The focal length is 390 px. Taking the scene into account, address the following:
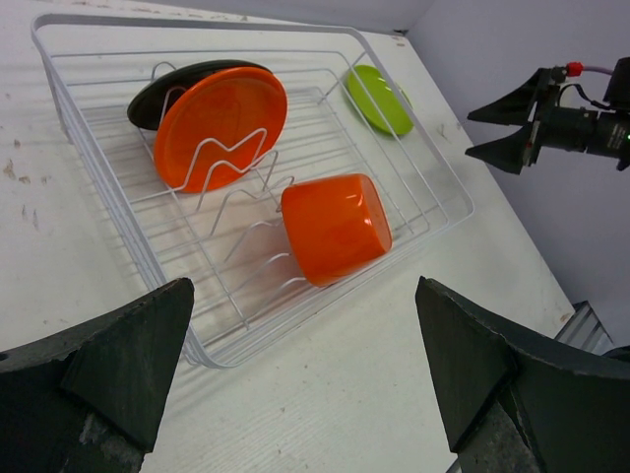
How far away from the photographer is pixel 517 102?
1.757 feet

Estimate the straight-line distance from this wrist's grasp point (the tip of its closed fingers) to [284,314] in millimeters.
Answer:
278

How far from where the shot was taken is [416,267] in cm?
57.3

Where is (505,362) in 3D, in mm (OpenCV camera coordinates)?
(36, 24, 75)

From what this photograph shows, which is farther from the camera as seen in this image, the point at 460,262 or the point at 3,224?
the point at 460,262

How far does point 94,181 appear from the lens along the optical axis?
1.215ft

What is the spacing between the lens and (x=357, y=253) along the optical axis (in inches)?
13.65

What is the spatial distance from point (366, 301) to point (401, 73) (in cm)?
53.9

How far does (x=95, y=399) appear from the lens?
88 mm

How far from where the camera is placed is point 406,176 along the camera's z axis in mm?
651

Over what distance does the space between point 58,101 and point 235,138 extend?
0.159 meters

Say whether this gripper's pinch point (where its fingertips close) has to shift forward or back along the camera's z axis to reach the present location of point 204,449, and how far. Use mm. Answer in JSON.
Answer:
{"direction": "forward", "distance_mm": 178}

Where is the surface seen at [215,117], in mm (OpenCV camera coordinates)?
(-99, -114, 357)

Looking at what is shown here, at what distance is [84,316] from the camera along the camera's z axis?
319 millimetres

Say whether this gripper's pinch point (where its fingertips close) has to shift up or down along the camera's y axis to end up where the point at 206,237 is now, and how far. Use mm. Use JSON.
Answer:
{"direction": "up", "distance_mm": 26}

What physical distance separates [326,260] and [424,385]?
250 mm

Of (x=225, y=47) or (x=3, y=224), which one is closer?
(x=3, y=224)

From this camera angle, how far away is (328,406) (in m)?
0.403

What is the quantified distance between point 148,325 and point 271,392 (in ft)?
0.959

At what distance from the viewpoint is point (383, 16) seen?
79.8 centimetres

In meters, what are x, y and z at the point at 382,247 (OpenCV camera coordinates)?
(0.056, 0.007, 0.354)

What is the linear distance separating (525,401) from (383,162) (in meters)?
0.591

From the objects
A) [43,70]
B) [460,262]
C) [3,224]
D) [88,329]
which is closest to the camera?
[88,329]

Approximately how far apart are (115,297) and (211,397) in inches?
4.89

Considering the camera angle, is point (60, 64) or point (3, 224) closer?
point (3, 224)

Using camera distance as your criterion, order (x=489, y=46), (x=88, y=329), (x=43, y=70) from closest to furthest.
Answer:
(x=88, y=329)
(x=43, y=70)
(x=489, y=46)

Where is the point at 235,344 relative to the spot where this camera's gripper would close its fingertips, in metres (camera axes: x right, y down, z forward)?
(-0.074, 0.076, 0.220)
